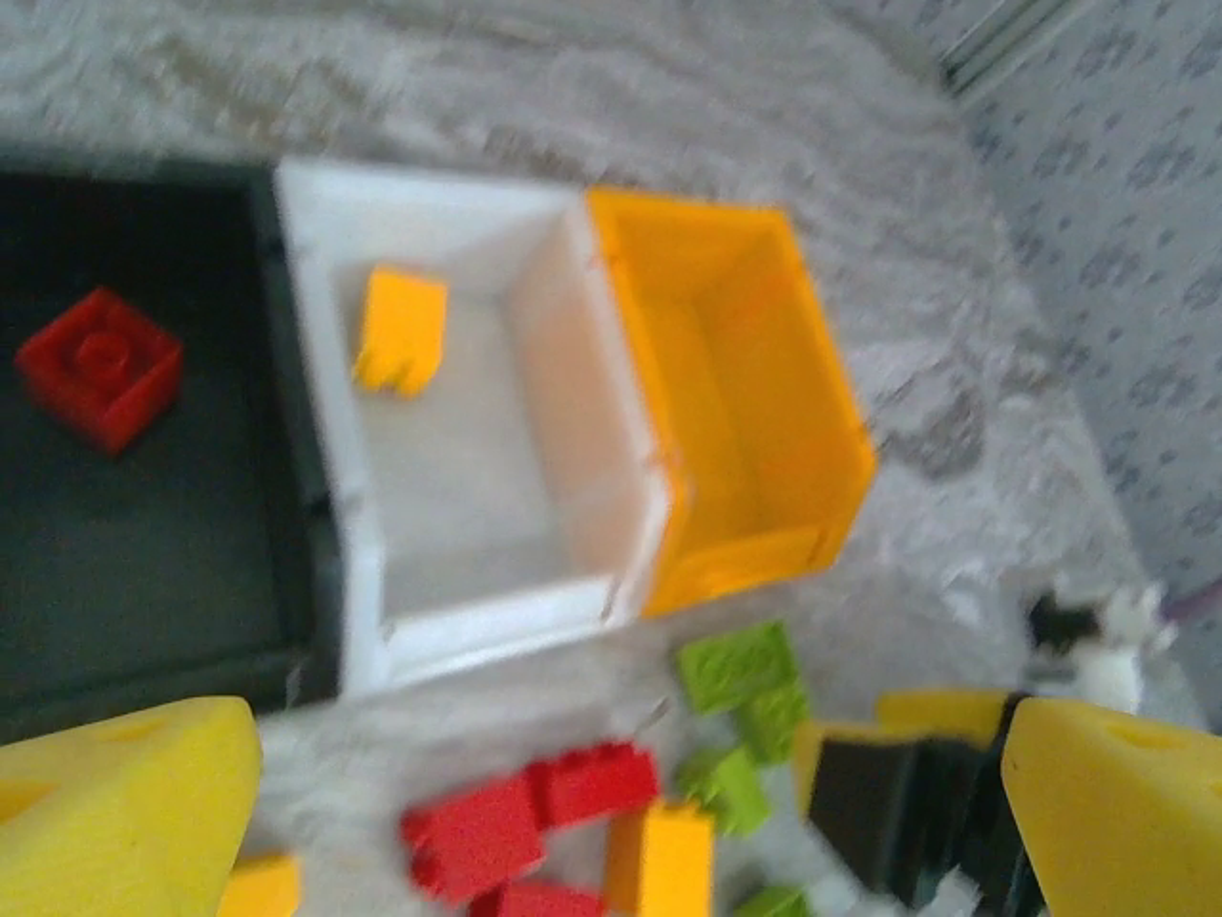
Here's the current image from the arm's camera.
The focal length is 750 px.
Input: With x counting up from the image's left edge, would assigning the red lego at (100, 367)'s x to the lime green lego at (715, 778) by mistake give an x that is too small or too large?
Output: too small
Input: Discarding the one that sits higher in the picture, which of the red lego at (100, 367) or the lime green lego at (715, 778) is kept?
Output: the lime green lego
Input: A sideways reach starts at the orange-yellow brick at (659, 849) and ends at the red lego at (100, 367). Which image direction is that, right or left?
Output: left
